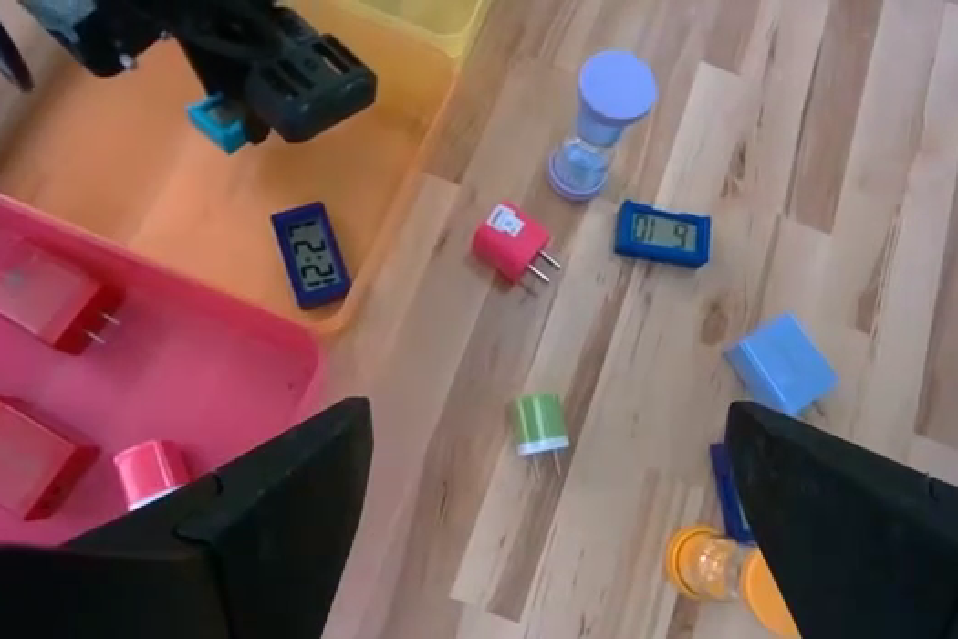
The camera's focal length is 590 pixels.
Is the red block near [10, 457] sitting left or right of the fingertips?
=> left
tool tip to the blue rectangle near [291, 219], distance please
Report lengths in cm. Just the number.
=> 31
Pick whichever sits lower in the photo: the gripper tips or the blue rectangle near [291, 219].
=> the gripper tips
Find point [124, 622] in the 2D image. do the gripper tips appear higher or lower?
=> higher
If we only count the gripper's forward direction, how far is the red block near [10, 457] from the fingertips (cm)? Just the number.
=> 17
